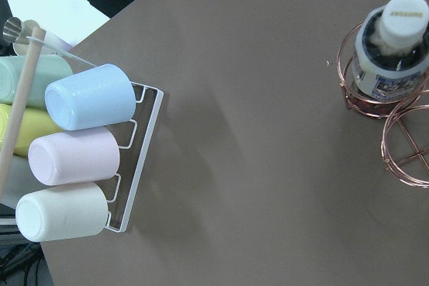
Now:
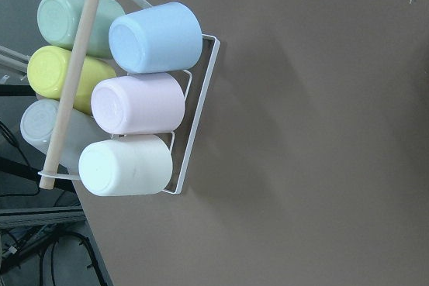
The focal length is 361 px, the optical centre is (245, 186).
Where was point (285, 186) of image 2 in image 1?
[216, 229]
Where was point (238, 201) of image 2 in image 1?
[175, 241]
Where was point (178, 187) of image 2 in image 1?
[123, 226]
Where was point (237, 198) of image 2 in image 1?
[175, 238]
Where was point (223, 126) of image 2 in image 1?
[164, 170]
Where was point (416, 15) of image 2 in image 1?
[333, 77]
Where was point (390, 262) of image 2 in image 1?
out of view
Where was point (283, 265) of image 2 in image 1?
out of view
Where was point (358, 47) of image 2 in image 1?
[282, 104]
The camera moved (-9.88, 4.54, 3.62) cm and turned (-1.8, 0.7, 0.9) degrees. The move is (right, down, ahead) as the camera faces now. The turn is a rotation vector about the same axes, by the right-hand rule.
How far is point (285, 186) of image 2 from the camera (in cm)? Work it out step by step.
Same point in image 1: (216, 229)
Lens distortion: small
With the camera's turn undone = (216, 229) rotated by (1.8, -0.7, -0.9) degrees = (212, 218)
Parallax in x = 212 − 285 = -73 px
Pixels from centre = 212 − 245 = -33 px
Depth = (focal length × move right − pixels from centre × move ahead) / parallax = (361 × (-9.88) − (-33) × 3.62) / (-73) = (-3566.68 − (-119.46)) / (-73) = -3447.22 / (-73) = 47.2 cm
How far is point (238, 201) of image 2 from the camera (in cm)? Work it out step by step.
Same point in image 1: (175, 241)
Lens distortion: small
With the camera's turn undone = (175, 241) rotated by (1.8, -0.7, -0.9) degrees = (172, 231)
Parallax in x = 172 − 238 = -66 px
Pixels from centre = 172 − 245 = -73 px
Depth = (focal length × move right − pixels from centre × move ahead) / parallax = (361 × (-9.88) − (-73) × 3.62) / (-66) = (-3566.68 − (-264.26)) / (-66) = -3302.42 / (-66) = 50.0 cm
